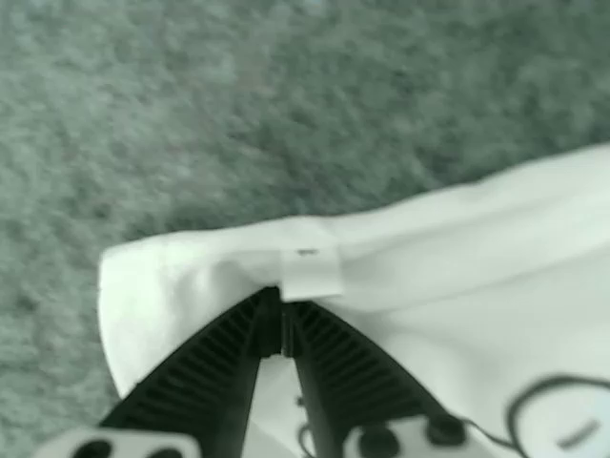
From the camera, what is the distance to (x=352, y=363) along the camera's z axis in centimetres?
10.0

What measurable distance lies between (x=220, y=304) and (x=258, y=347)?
2.3 centimetres

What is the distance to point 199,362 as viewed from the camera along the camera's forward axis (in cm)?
9.9

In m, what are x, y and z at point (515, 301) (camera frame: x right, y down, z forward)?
(0.065, 0.023, 0.129)

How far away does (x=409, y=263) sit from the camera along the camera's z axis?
0.127 metres

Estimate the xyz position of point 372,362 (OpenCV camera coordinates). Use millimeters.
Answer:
(17, 31, 100)

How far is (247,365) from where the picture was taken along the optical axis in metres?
0.106

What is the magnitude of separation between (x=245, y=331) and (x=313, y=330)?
18mm

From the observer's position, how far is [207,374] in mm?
96

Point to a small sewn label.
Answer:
(311,273)

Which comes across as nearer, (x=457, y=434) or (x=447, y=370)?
(x=457, y=434)

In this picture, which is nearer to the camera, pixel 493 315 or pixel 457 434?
pixel 457 434

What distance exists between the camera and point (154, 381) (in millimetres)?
94

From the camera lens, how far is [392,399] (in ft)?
0.293

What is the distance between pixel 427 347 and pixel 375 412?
2.11 inches

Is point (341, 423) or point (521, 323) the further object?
point (521, 323)

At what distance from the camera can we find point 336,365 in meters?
0.100
